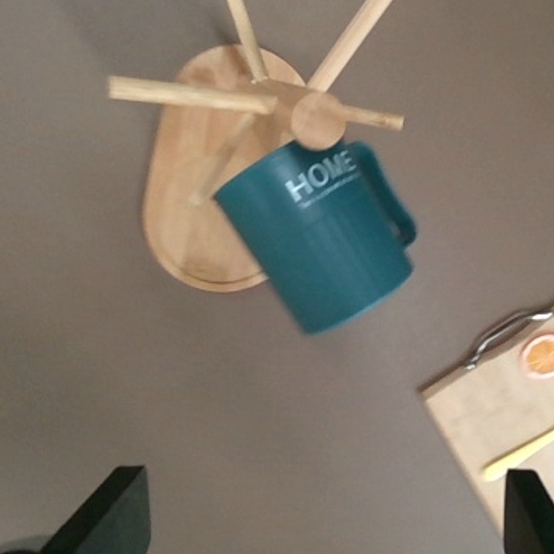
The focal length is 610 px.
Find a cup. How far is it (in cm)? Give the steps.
Pixel: (319, 215)
Edge pixels: (277, 150), (378, 303)
Apparent size = sqrt((378 - 277)**2 + (303 - 150)**2) = 183 px
True size ~ 9.6 cm
Depth = focal length * true size / apparent size = 610 * 9.6 / 183 = 32.0 cm
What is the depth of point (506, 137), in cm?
60.4
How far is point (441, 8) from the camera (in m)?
0.543
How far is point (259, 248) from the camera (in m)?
0.329
